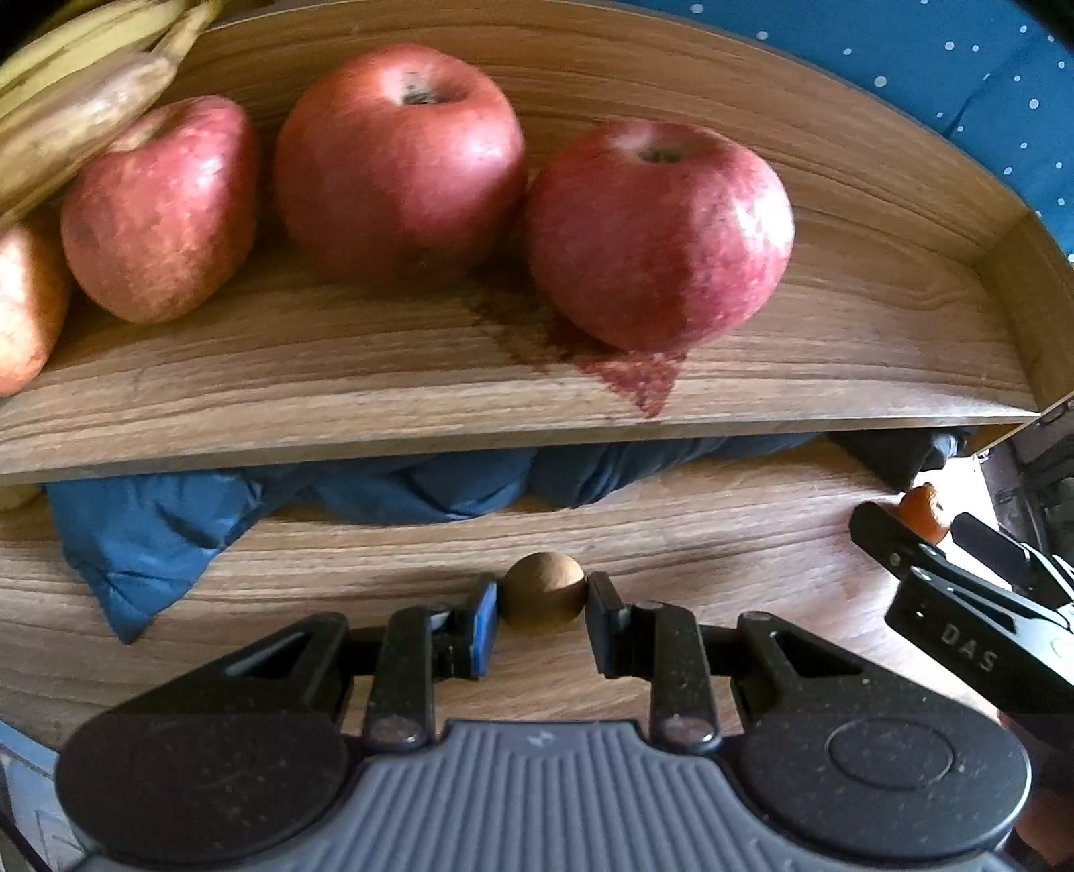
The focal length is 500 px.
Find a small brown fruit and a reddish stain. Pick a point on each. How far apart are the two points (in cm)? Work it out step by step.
Small brown fruit: pixel (542, 591), depth: about 13.4 cm
Reddish stain: pixel (509, 307), depth: about 13.4 cm
Gap across the image: about 8.0 cm
Depth gap = 13.4 - 13.4 = 0.0 cm
Straight-line distance = sqrt(gap across the image^2 + depth gap^2) = sqrt(8.0^2 + 0.0^2) = 8.0 cm
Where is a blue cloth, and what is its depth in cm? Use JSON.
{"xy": [139, 537], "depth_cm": 12.7}
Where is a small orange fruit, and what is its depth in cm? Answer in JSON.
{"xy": [923, 513], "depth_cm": 19.5}
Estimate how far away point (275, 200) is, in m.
0.112
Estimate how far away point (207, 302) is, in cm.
11.9
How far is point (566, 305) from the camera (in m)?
0.117
